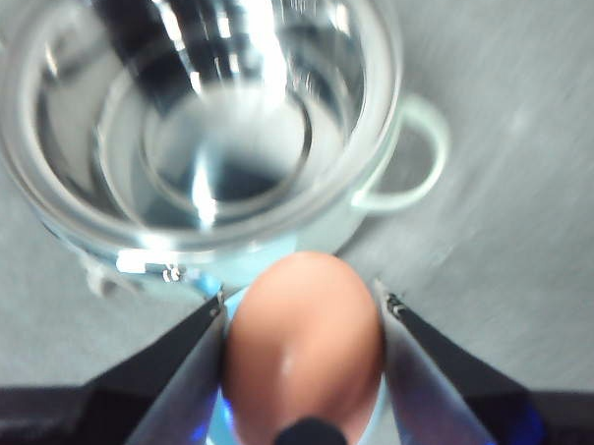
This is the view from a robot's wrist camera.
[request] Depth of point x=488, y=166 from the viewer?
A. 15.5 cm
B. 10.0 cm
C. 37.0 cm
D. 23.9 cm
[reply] C.
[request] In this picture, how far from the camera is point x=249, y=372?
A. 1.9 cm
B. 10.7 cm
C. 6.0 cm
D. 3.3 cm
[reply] B.
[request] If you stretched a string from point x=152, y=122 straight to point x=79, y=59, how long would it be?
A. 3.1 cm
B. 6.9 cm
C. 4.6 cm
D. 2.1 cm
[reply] B.
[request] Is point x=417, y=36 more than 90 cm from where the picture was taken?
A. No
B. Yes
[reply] A.
